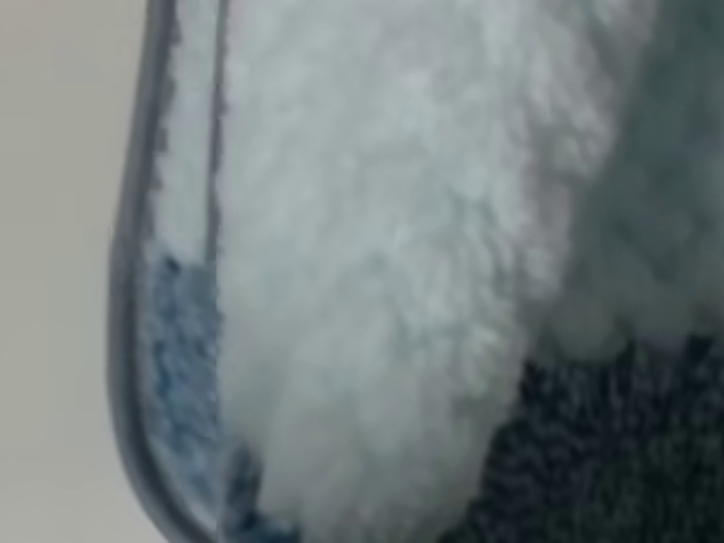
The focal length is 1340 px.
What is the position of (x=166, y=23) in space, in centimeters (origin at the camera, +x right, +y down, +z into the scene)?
(-3.3, -4.2, 22.5)

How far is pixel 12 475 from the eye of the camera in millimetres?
247

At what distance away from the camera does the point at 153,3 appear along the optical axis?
0.744ft

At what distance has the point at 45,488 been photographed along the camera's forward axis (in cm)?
24.3

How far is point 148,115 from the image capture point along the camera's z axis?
227 mm

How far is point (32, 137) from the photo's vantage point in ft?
0.79

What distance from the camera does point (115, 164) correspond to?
23.4cm

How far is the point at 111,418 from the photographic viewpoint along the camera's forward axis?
233 mm

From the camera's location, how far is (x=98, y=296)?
237mm

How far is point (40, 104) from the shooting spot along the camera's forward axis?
0.787 feet

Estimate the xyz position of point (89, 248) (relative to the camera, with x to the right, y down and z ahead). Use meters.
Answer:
(-0.049, -0.004, 0.237)
